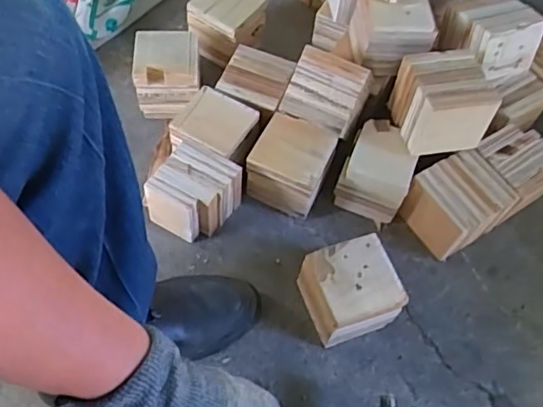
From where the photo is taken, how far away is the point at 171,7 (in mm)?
1005

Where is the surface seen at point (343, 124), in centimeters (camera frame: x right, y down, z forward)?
(9.4, -10.4, 74.9)

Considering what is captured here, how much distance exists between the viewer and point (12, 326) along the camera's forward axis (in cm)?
27.9

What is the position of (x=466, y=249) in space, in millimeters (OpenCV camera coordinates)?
(271, 64, 804)

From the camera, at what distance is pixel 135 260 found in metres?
0.515

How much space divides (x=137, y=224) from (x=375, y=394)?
369 mm

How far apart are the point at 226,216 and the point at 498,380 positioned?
398 millimetres

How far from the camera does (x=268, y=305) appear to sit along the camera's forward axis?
0.726 meters

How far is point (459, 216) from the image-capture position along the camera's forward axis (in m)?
0.736

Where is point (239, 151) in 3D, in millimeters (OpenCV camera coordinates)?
(-42, -69, 752)

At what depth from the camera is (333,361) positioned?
70.5 centimetres

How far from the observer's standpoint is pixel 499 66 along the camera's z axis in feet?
2.659

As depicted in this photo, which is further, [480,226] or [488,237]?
[488,237]

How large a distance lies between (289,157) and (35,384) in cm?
49.1

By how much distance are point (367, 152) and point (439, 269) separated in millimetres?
188

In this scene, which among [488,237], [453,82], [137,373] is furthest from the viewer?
[488,237]

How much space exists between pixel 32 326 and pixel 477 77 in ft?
2.085

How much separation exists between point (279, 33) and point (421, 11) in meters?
0.335

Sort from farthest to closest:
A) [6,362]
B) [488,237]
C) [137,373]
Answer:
[488,237] > [137,373] > [6,362]

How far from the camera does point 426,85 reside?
71.3cm

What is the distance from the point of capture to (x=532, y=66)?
866 millimetres

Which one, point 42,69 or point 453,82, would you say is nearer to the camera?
point 42,69

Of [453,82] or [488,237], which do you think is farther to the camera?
[488,237]
